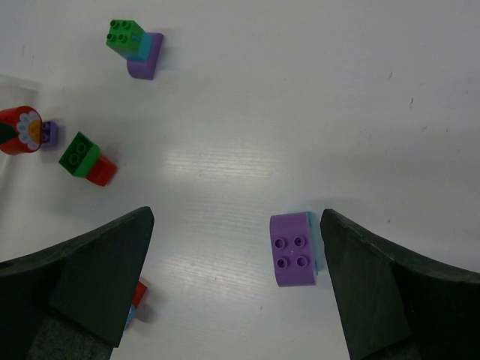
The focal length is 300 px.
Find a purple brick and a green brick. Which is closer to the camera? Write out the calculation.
Purple brick: pixel (292, 234), depth ≈ 24.1 cm
Green brick: pixel (80, 155), depth ≈ 36.0 cm
Comparison: 24.1 < 36.0
Closer to the camera: purple brick
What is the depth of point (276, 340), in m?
0.309
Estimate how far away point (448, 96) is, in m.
0.287
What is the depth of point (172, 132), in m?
0.369
